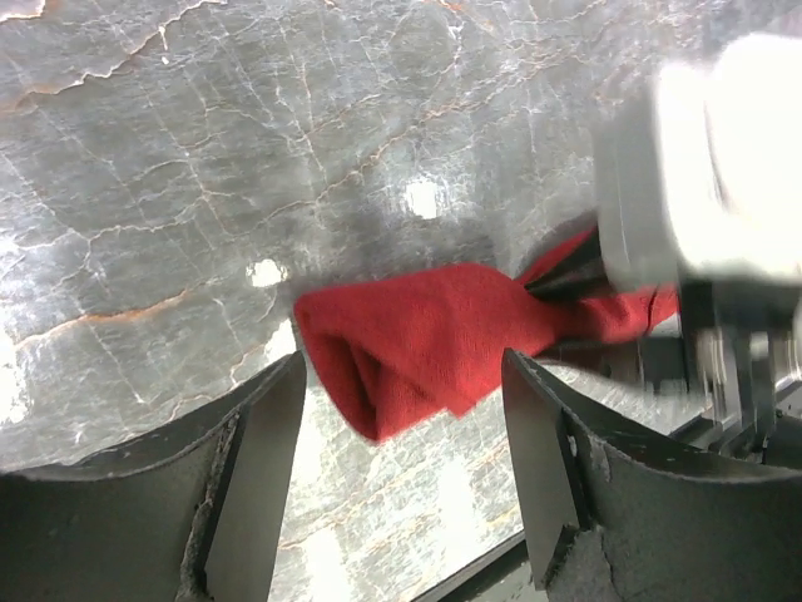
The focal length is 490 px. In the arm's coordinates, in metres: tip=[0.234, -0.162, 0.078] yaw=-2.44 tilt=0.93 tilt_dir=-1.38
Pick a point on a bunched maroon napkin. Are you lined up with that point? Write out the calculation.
Bunched maroon napkin: at (426, 345)
Spot straight below the gripper: (329, 338)
Offset right in the picture ≈ 0.031 m
Offset up in the picture ≈ -0.002 m
Picture right, in the arm's axes = (cos(yaw), sin(yaw)) = (cos(-2.44), sin(-2.44)) = (-0.764, -0.645)
Picture up, in the arm's axes = (-sin(yaw), cos(yaw)) = (0.645, -0.764)
Move = offset right × picture right + offset up × picture up = 0.031 × (-0.764, -0.645) + (-0.002) × (0.645, -0.764) = (-0.025, -0.018) m
Target = tip + move = (0.234, -0.162) + (-0.025, -0.018) = (0.209, -0.180) m
Distance to move = √((-0.025)² + (-0.018)²) = 0.031 m
Lined up (within 0.02 m)? 0.031 ≥ 0.02, so no
